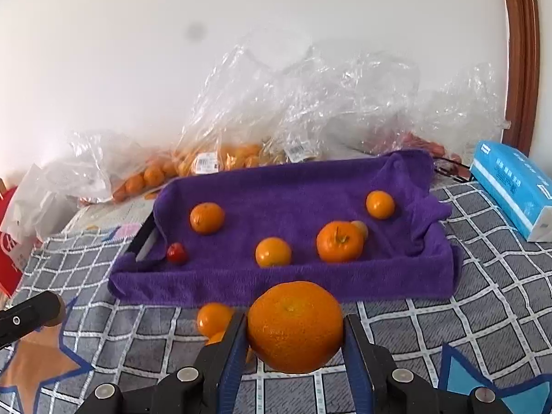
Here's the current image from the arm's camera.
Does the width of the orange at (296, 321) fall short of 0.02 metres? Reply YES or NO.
NO

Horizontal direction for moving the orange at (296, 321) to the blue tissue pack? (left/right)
Right

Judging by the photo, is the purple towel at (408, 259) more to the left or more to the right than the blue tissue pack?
Left

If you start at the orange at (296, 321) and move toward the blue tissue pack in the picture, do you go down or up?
Up

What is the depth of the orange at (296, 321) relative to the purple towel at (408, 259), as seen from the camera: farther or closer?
Closer

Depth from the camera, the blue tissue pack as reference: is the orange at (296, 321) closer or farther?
Closer

